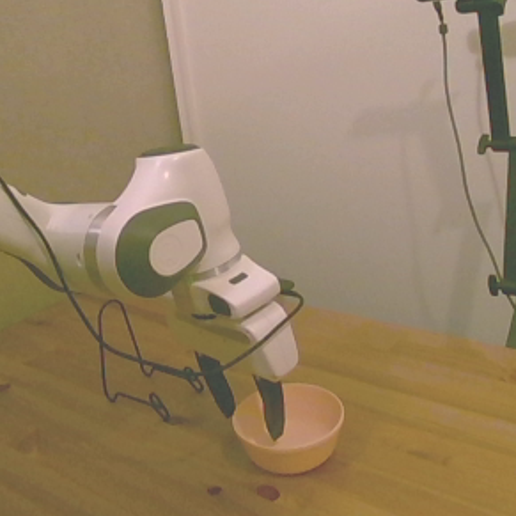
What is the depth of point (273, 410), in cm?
77.3
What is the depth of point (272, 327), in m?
0.709
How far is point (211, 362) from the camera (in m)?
0.833
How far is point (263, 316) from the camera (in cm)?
71.0
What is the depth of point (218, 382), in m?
0.841
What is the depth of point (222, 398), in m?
0.846
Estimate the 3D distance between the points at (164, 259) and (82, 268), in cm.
8.5
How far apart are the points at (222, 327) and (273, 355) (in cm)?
8.0
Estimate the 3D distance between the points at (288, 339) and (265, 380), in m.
0.063
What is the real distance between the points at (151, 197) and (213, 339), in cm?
20.5
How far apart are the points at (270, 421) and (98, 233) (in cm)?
29.9
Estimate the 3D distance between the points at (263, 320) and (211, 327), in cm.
9.5
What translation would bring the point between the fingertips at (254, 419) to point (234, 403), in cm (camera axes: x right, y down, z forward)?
-2.3, -0.9, 3.3
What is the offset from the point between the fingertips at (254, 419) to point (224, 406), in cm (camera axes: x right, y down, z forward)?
-3.6, -0.8, 2.2
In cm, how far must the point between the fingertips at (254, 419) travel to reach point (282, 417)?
5.3
